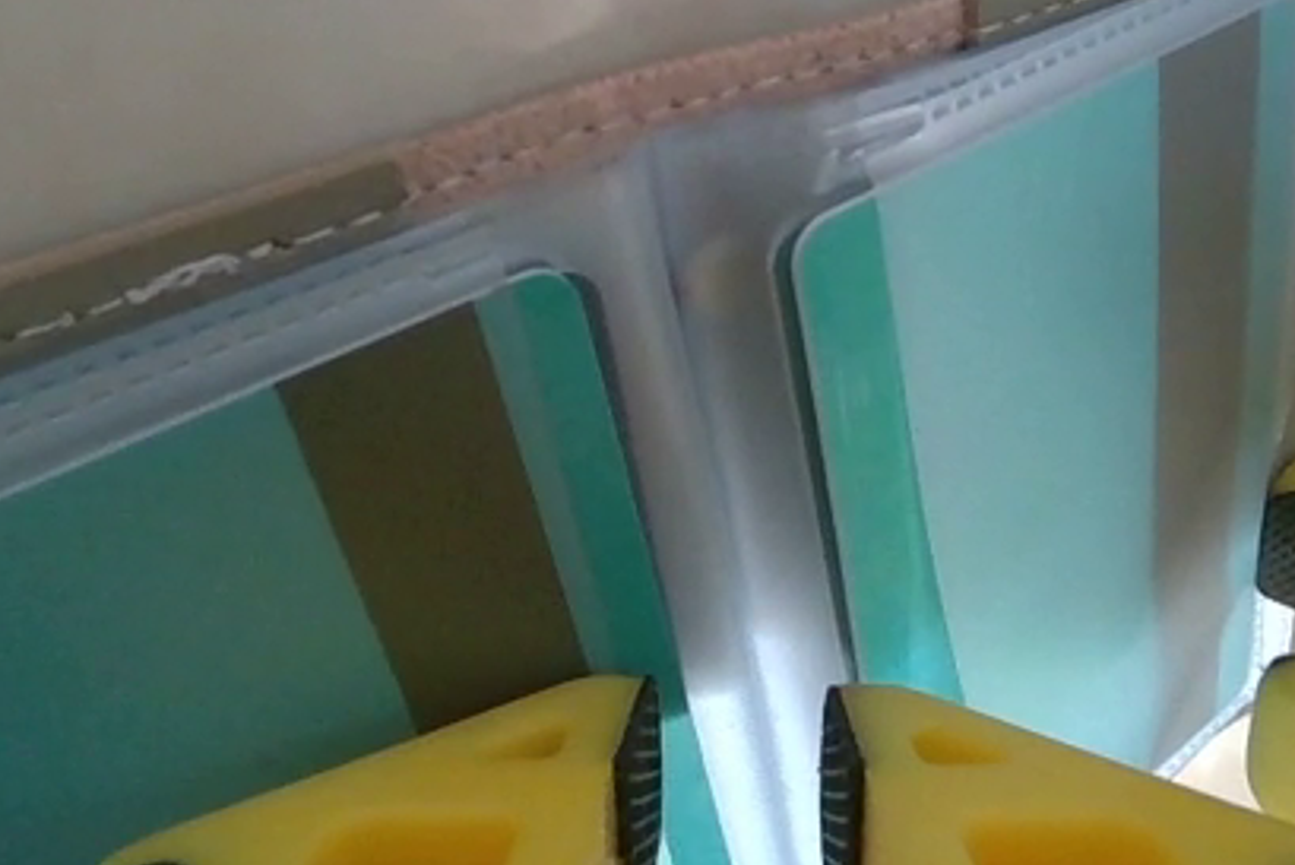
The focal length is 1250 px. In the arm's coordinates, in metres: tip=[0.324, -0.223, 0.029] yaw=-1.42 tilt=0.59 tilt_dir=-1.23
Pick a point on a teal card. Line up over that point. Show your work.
Teal card: at (1040, 324)
Where the gripper would land: (709, 706)
Offset right in the image: about 0.032 m
Offset up in the image: about 0.025 m
Image right, in the arm's axes = (cos(yaw), sin(yaw)) = (cos(-1.42), sin(-1.42)) = (0.150, -0.989)
Image up, in the arm's axes = (-sin(yaw), cos(yaw)) = (0.989, 0.150)
Move = offset right * image right + offset up * image up = 0.032 * (0.150, -0.989) + 0.025 * (0.989, 0.150) = (0.030, -0.028) m
New position = tip + move = (0.324, -0.223) + (0.030, -0.028) = (0.354, -0.251) m
Distance to move = sqrt(0.030^2 + (-0.028)^2) = 0.041 m
Lined up already (within 0.02 m)? 0.041 >= 0.02, so no
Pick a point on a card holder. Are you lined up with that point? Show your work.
Card holder: at (913, 372)
Where the gripper would land: (709, 706)
Offset right in the image: about 0.018 m
Offset up in the image: about 0.025 m
Image right, in the arm's axes = (cos(yaw), sin(yaw)) = (cos(-1.42), sin(-1.42)) = (0.150, -0.989)
Image up, in the arm's axes = (-sin(yaw), cos(yaw)) = (0.989, 0.150)
Move = offset right * image right + offset up * image up = 0.018 * (0.150, -0.989) + 0.025 * (0.989, 0.150) = (0.027, -0.014) m
New position = tip + move = (0.324, -0.223) + (0.027, -0.014) = (0.351, -0.237) m
Distance to move = sqrt(0.027^2 + (-0.014)^2) = 0.030 m
Lined up (within 0.02 m)? 0.030 >= 0.02, so no
